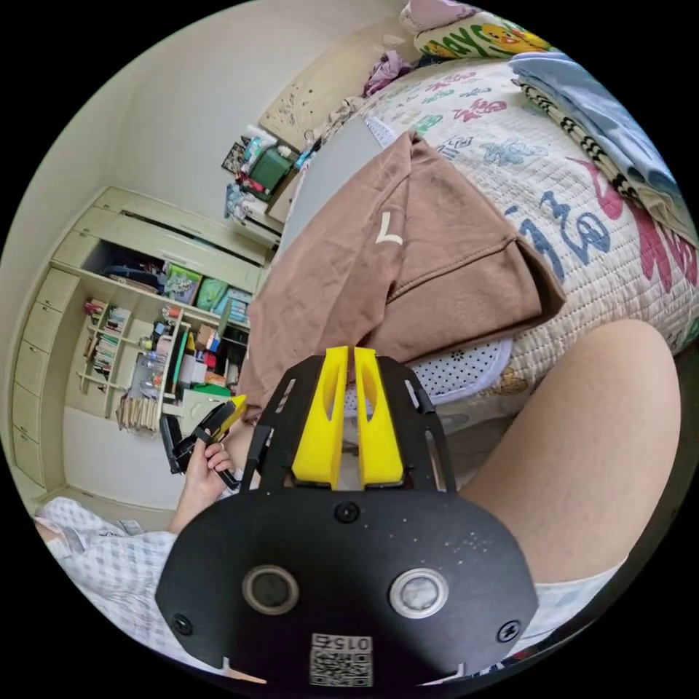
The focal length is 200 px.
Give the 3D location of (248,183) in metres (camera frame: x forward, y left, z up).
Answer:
(1.379, 0.919, 1.564)

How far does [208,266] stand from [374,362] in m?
2.533

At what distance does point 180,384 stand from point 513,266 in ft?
7.823

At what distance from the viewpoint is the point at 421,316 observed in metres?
0.157

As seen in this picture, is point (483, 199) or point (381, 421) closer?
point (381, 421)

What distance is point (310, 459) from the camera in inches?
2.47

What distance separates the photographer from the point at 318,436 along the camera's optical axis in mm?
70

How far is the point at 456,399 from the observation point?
163 millimetres

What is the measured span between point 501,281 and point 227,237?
2834 millimetres

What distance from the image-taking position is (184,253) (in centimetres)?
165.9

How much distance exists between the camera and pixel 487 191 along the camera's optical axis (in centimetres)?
15.0

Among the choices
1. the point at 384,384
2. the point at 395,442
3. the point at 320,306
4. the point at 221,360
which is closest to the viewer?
the point at 395,442

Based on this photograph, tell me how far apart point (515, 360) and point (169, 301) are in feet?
7.778

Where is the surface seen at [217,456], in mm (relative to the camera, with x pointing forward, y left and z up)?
(307, 242, -192)

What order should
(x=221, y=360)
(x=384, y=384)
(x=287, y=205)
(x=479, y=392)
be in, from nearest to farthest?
(x=384, y=384), (x=479, y=392), (x=287, y=205), (x=221, y=360)

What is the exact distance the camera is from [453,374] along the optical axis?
0.155 m

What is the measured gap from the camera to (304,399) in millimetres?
84

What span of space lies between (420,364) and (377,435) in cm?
11.6

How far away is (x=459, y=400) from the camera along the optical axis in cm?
17.5

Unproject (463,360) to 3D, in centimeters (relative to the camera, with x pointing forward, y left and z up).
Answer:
(14.8, -9.2, -0.6)

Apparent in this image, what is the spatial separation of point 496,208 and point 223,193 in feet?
8.900

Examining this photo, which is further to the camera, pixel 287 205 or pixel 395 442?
pixel 287 205
